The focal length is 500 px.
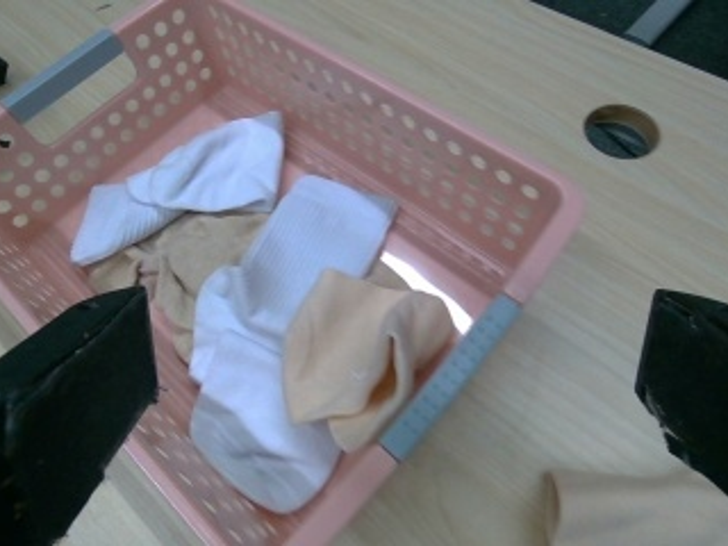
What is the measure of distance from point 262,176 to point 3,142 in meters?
0.153

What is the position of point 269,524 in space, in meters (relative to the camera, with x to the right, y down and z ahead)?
(-0.046, 0.122, 0.238)

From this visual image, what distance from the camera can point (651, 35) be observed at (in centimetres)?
116.9

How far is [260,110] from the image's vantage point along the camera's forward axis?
367 millimetres

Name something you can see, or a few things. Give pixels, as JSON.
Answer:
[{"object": "pink perforated basket", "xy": [540, 214]}]

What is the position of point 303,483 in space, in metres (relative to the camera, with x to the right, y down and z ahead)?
(-0.030, 0.106, 0.247)

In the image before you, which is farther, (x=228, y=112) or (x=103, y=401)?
(x=228, y=112)

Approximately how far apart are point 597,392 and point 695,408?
0.684 ft

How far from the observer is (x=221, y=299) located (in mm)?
277

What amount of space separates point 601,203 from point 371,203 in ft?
0.479

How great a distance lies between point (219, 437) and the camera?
0.842ft

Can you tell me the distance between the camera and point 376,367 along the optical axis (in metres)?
0.227

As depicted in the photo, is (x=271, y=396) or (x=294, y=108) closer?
(x=271, y=396)

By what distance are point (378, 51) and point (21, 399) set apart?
0.392m

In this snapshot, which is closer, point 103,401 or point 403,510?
point 103,401

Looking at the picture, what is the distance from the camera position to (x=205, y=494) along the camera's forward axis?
0.196m

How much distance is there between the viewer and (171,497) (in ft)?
0.583

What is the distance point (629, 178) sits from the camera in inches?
12.79
